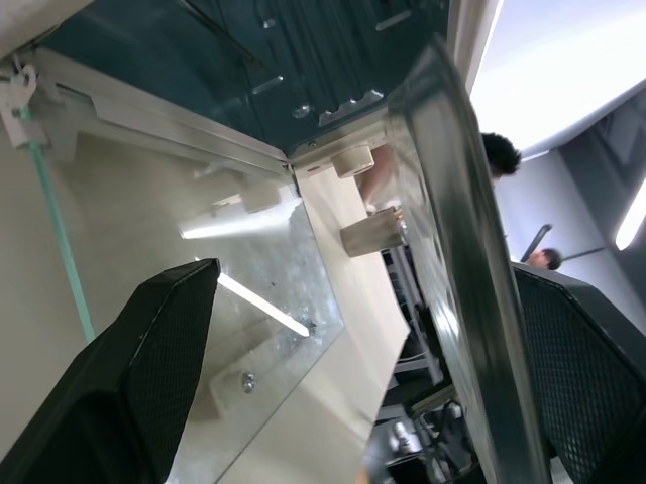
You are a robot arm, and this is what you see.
Along the camera's viewing axis, pixel <232, 144> is 11.9 inches out.
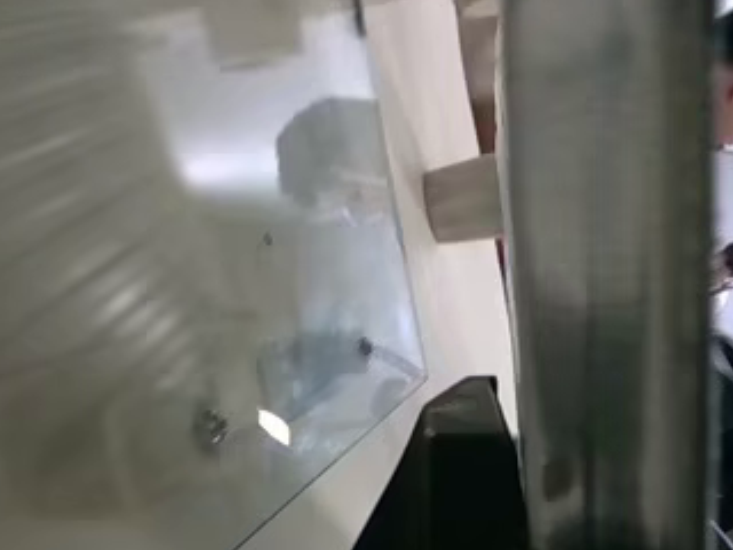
Along the camera's viewing axis, pixel <415, 484> is 2.8 inches out.
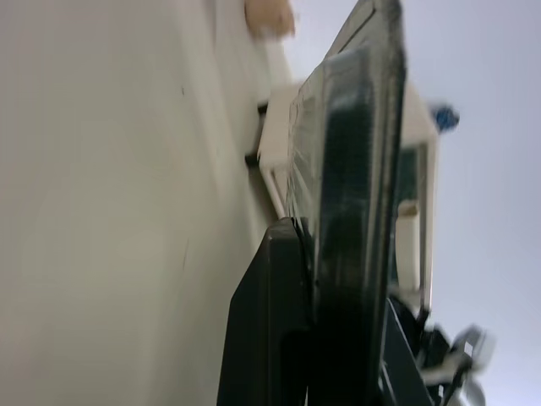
Along the camera's viewing axis, pixel <243, 283> is 2.6 inches out.
